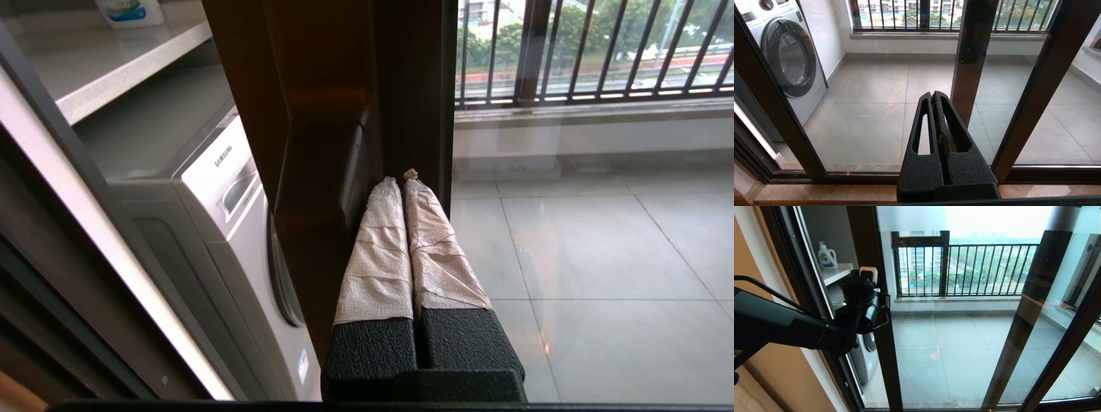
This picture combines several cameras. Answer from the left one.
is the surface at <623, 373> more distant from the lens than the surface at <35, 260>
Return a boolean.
true
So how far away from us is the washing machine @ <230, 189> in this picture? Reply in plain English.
Approximately 24.6 inches.
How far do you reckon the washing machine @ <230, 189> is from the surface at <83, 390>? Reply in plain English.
Just about 14.0 inches.
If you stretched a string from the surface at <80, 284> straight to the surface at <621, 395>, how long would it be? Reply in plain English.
Around 53.6 inches, point to point.
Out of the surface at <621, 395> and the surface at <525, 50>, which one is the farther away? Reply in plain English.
It's the surface at <525, 50>.
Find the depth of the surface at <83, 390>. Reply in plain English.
It's roughly 13.0 inches from the lens.
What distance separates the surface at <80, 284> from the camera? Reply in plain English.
Depth: 12.1 inches.
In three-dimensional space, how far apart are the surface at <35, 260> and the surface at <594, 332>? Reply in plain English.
The distance is about 58.8 inches.
